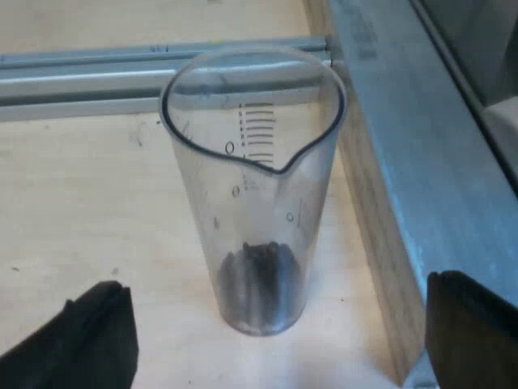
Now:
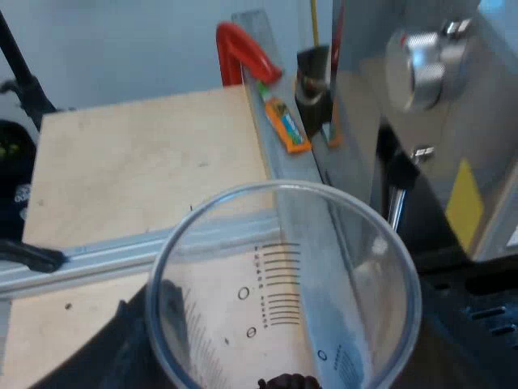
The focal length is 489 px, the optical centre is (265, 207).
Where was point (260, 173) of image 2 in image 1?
[298, 16]
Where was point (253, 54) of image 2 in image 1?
out of view
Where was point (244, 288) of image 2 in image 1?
moved
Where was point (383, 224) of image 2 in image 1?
moved
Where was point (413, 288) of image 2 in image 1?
on the gripper
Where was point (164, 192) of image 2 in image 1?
[150, 25]
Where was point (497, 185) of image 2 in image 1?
out of view
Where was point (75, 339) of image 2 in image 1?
out of view
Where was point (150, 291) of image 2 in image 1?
on the gripper
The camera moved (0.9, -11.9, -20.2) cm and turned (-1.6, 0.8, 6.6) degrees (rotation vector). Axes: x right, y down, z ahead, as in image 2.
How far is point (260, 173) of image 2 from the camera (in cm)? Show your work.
Match in image 1: (298, 16)
Lens distortion: small
Without the rotation = (298, 16) rotated by (1.6, -0.8, -6.6) degrees = (268, -2)
Disparity in y = -2 - 173 = -175 px
Pixels from centre = -2 - 207 = -209 px
Depth = (focal length * move down - pixels from centre * move ahead) / disparity = (489 * (-11.9) - (-209) * (-20.2)) / (-175) = (-5819.1 - 4221.8) / (-175) = -10040.9 / (-175) = 57.4 cm
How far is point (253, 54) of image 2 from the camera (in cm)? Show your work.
Match in image 1: out of view, so can't triangulate
Depth ≈ 60.2 cm
